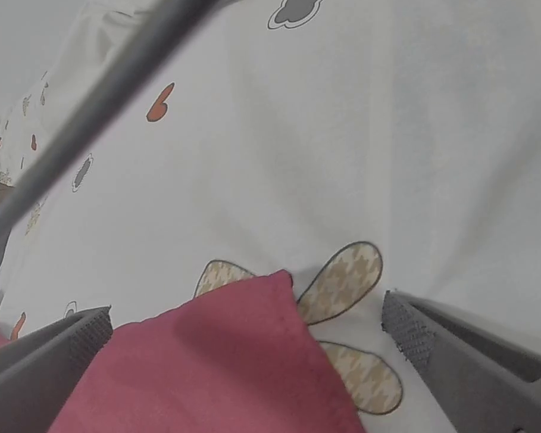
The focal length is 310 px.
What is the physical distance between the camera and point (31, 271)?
9.40 inches

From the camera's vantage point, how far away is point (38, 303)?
0.22 m

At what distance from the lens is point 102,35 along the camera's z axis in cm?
30.3

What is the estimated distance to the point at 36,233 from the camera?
0.27 m
